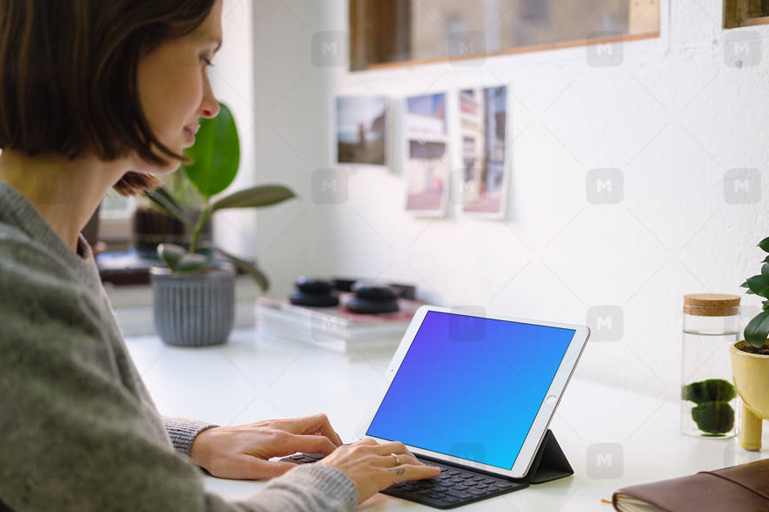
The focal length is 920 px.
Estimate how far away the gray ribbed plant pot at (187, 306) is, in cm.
169.2
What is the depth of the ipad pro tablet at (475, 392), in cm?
102.3
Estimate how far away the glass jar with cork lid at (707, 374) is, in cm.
115.1
